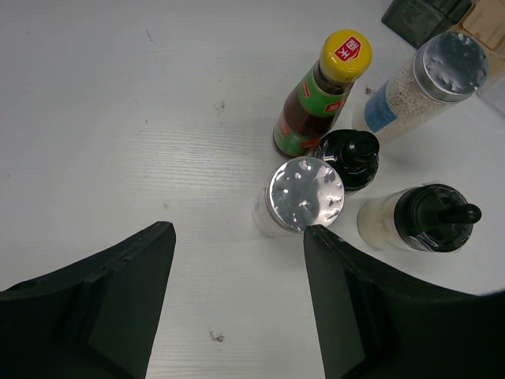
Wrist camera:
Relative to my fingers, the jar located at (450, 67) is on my right.
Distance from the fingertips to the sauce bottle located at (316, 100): 0.141 m.
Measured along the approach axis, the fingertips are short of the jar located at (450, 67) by 0.156 m.
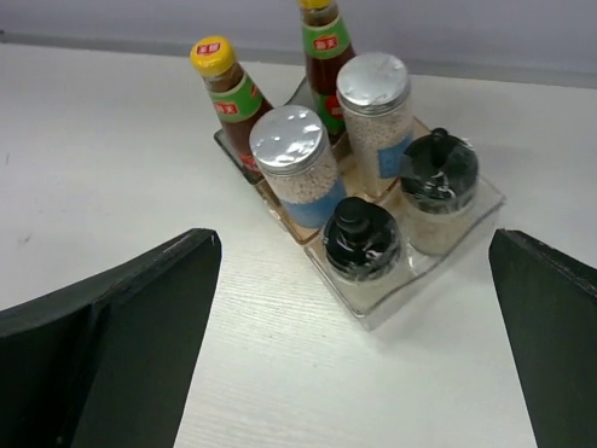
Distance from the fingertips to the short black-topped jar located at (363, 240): 0.191 m.
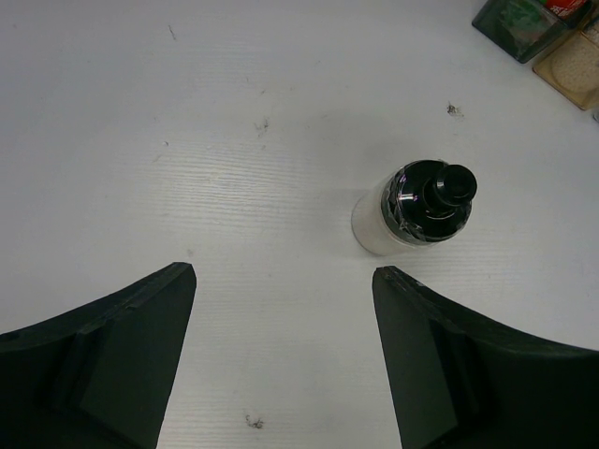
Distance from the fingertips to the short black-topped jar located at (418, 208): 0.122 m.
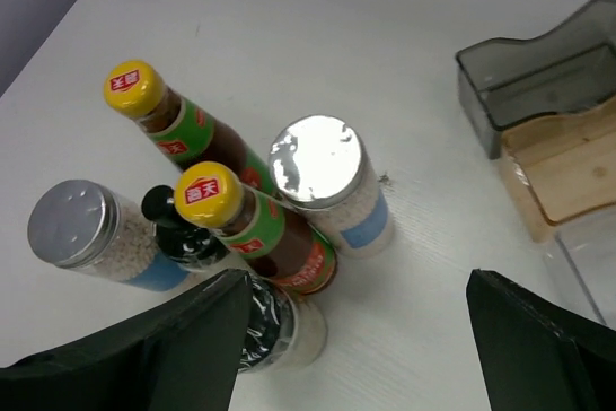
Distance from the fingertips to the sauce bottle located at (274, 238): 0.130 m.
